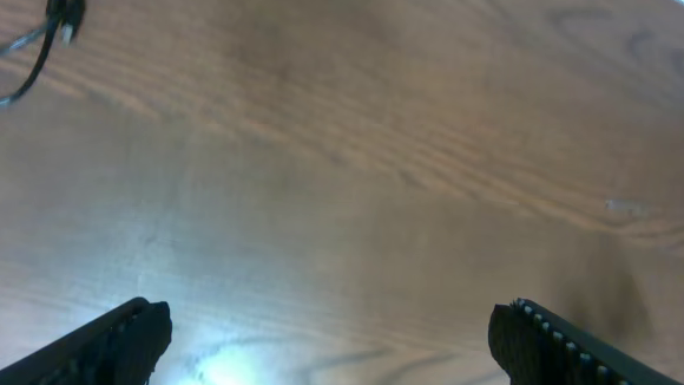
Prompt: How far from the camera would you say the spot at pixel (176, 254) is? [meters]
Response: I'd say 0.348m.

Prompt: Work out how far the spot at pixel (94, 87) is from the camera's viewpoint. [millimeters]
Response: The spot at pixel (94, 87) sits about 319mm away.

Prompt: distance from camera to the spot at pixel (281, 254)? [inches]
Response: Looks like 14.9in.

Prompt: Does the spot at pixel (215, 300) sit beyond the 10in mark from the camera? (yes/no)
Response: yes

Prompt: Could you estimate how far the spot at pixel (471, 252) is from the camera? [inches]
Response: Maybe 17.8in.

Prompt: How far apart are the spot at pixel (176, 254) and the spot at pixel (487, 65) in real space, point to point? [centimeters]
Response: Around 39.3cm.

